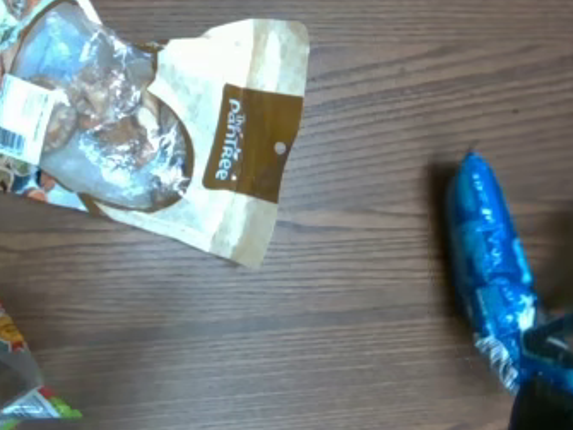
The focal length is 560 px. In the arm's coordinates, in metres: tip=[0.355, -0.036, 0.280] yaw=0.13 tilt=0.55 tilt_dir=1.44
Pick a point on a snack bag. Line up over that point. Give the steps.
Snack bag: at (137, 134)
Where the gripper would land: (143, 290)
Offset right in the image ≈ -0.006 m
Offset up in the image ≈ 0.101 m
Image right, in the arm's axes = (cos(yaw), sin(yaw)) = (cos(0.13), sin(0.13)) = (0.992, 0.130)
Image up, in the arm's axes = (-sin(yaw), cos(yaw)) = (-0.130, 0.992)
Move = offset right × image right + offset up × image up = -0.006 × (0.992, 0.130) + 0.101 × (-0.130, 0.992) = (-0.019, 0.099) m
New position = tip + move = (0.355, -0.036) + (-0.019, 0.099) = (0.336, 0.063) m
Distance to move = √((-0.019)² + 0.099²) = 0.101 m
Already lined up (within 0.02 m)? 0.101 ≥ 0.02, so no
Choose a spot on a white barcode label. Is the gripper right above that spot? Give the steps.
White barcode label: at (12, 139)
Where the gripper would land: (143, 290)
Offset right in the image ≈ -0.083 m
Offset up in the image ≈ 0.095 m
Image right, in the arm's axes = (cos(yaw), sin(yaw)) = (cos(0.13), sin(0.13)) = (0.992, 0.130)
Image up, in the arm's axes = (-sin(yaw), cos(yaw)) = (-0.130, 0.992)
Move = offset right × image right + offset up × image up = -0.083 × (0.992, 0.130) + 0.095 × (-0.130, 0.992) = (-0.095, 0.083) m
New position = tip + move = (0.355, -0.036) + (-0.095, 0.083) = (0.260, 0.047) m
Distance to move = √((-0.095)² + 0.083²) = 0.126 m
Lined up (within 0.02 m)? 0.126 ≥ 0.02, so no
